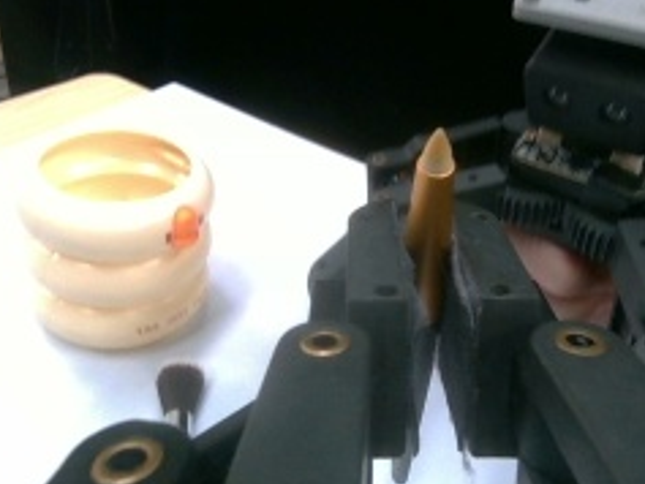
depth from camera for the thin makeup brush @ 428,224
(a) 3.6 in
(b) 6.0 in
a

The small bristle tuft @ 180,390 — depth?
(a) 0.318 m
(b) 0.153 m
a

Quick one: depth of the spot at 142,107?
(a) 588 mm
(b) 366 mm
a

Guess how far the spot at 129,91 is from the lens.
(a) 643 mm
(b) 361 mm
a

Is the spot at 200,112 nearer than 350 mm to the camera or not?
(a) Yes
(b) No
b

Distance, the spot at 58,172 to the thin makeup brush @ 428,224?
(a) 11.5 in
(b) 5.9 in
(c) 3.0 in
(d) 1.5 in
a

